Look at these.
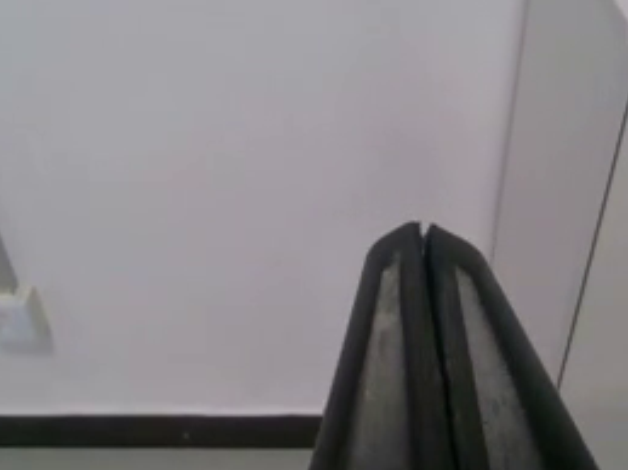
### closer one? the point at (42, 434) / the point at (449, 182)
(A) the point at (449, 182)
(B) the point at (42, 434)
A

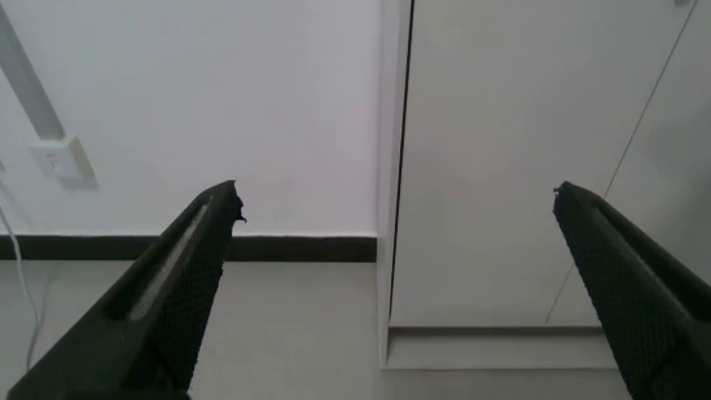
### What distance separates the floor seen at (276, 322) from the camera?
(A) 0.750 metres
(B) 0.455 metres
A

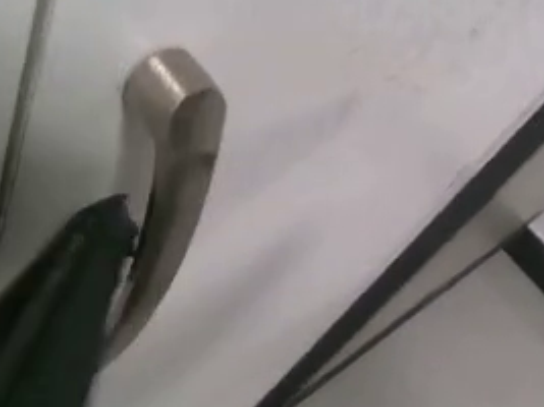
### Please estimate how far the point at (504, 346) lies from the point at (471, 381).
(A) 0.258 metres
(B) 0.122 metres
B

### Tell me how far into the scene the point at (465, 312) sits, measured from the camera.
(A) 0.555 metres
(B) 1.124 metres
B

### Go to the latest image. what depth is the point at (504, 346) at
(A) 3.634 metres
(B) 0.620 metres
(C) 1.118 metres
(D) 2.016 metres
C

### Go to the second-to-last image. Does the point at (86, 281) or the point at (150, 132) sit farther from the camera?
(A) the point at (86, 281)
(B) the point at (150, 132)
A

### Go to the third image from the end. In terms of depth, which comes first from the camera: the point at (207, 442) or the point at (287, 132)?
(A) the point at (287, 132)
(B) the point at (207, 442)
A

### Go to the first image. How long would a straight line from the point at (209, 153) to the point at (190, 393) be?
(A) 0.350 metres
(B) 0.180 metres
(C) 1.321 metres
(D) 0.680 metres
A

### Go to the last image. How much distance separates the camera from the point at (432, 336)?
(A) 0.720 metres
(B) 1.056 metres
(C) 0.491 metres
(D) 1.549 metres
B

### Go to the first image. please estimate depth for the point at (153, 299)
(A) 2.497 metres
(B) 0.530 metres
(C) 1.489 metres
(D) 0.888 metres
D

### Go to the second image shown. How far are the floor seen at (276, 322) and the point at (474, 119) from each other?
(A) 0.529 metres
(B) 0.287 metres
A

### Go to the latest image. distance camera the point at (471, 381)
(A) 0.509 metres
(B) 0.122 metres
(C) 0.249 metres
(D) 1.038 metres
D

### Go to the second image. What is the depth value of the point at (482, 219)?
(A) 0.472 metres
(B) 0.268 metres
A

